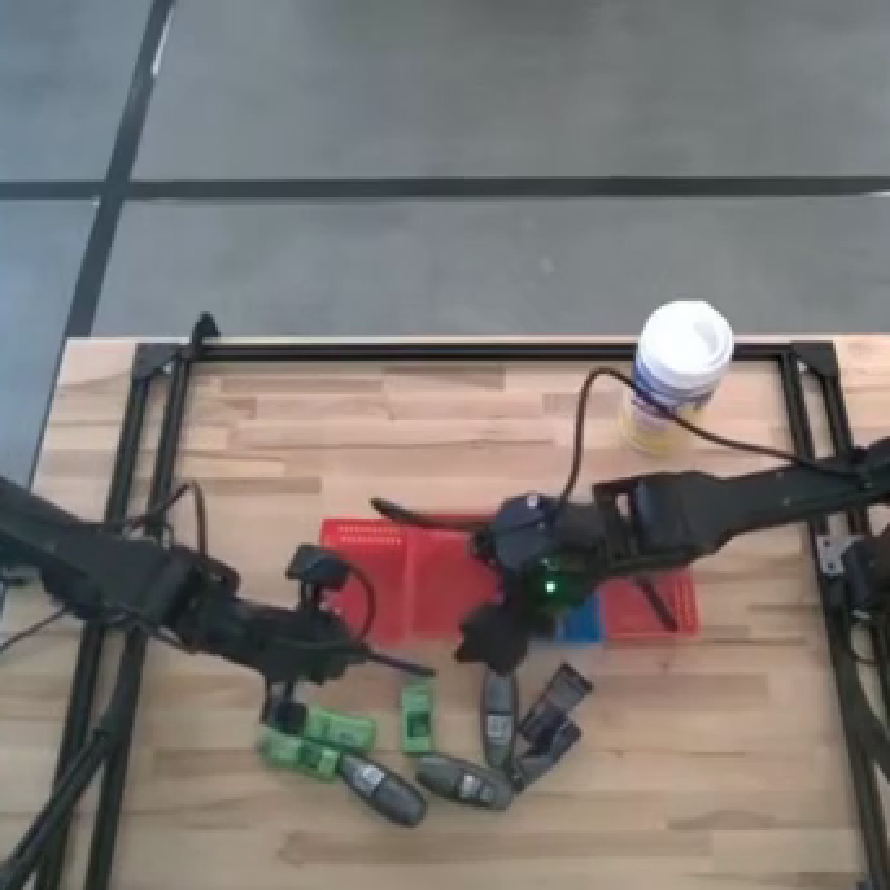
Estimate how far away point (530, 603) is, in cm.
75.1
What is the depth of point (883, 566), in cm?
86.4
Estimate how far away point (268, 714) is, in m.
0.814
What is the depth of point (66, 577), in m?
0.883
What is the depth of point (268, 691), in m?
0.827
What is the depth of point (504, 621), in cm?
72.1
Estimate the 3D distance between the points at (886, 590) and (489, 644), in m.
0.466
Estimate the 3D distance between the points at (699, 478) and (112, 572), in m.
0.499
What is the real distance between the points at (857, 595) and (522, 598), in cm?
41.6
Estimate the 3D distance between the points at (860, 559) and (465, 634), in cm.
47.3
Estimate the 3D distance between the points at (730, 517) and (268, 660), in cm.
39.9
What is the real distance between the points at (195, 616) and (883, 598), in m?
0.706
